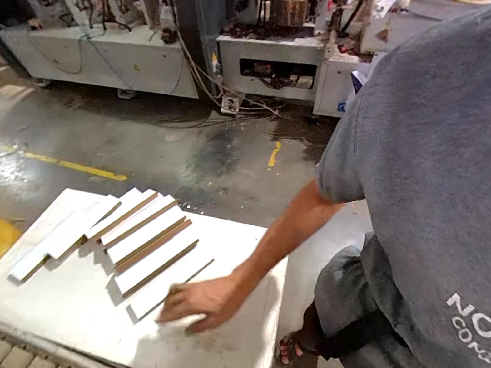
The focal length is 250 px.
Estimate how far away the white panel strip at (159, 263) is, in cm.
56.9
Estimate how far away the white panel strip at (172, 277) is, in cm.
54.9
